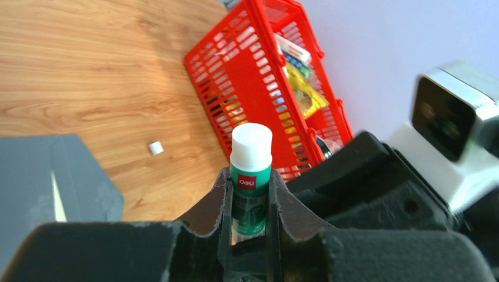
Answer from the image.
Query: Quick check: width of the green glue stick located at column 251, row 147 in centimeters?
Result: 1.6 cm
